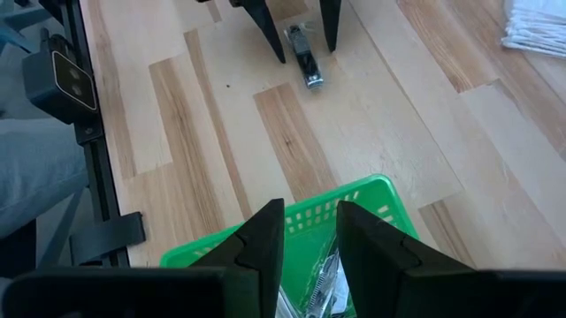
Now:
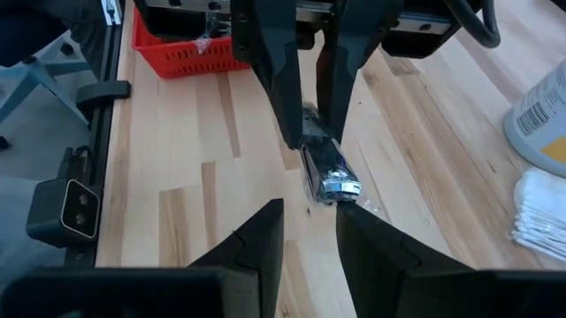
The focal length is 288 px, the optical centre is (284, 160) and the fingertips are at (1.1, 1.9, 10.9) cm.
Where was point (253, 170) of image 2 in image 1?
[236, 30]
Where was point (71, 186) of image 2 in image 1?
[56, 57]
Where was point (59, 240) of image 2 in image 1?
[65, 113]
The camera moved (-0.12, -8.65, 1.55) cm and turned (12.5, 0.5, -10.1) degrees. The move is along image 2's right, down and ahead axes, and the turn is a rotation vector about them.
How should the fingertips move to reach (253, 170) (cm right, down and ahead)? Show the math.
Same point in image 1: (236, 30)
Lens distortion: small
Without the rotation = (236, 30) rotated by (-12.5, -0.5, 10.1) degrees = (254, 94)
Shift in y = 94 − 170 = -76 px
Pixels from centre = 94 − 160 = -66 px
Depth = (focal length × move down − pixels from centre × move ahead) / shift = (288 × (-8.65) − (-66) × 1.55) / (-76) = (-2491.2 − (-102.3)) / (-76) = -2388.9 / (-76) = 31.4 cm
Right of the camera = (x − centre x) × depth / focal length = (253 − 284) × 31.4 / 288 = -3.4 cm
Down from the camera = (y − centre y) × depth / focal length = (170 − 160) × 31.4 / 288 = 1.1 cm
From the fingertips = (right, down, depth) − fingertips = (-3.4, 1.1, 31.4) − (1.1, 1.9, 10.9) = (-4.5, -0.8, 20.5) cm
Is that point where the fingertips would close? no
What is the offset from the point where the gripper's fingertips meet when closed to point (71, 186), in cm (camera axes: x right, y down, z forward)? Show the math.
Same point in image 1: (56, 57)
Lens distortion: small
Without the rotation = (56, 57) rotated by (-12.5, -0.5, 10.1) degrees = (82, 87)
Shift in y = 87 − 186 = -99 px
Pixels from centre = 87 − 160 = -73 px
Depth = (focal length × move down − pixels from centre × move ahead) / shift = (288 × (-8.65) − (-73) × 1.55) / (-99) = (-2491.2 − (-113.15)) / (-99) = -2378.05 / (-99) = 24.0 cm
Right of the camera ≈ -18.0 cm
Down from the camera ≈ 2.2 cm
From the fingertips = (right, down, depth) − fingertips = (-18.0, 2.2, 24.0) − (1.1, 1.9, 10.9) = (-19.1, 0.3, 13.1) cm
Is that point where the fingertips would close? no
